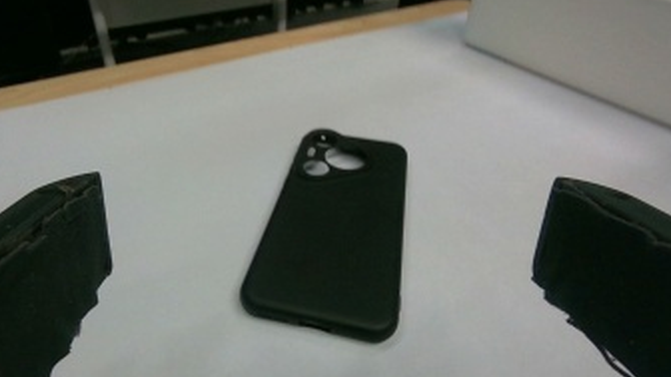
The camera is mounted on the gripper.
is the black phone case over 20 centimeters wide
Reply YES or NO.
NO
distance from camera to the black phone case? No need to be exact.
22 centimeters.
